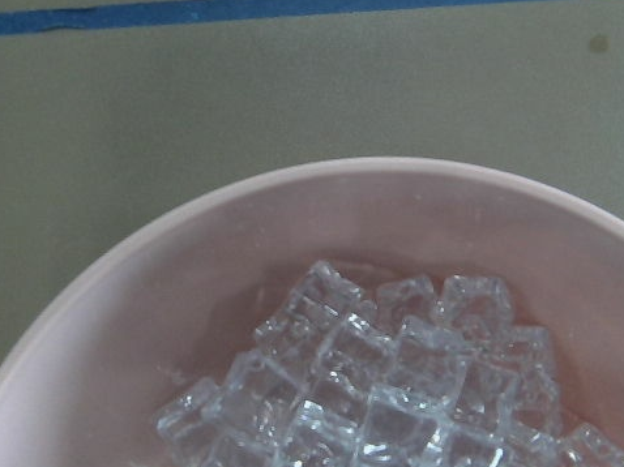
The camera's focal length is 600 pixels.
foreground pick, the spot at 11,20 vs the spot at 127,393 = spot at 127,393
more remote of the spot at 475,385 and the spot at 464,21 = spot at 464,21
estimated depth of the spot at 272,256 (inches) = 6.9
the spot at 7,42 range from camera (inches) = 10.1
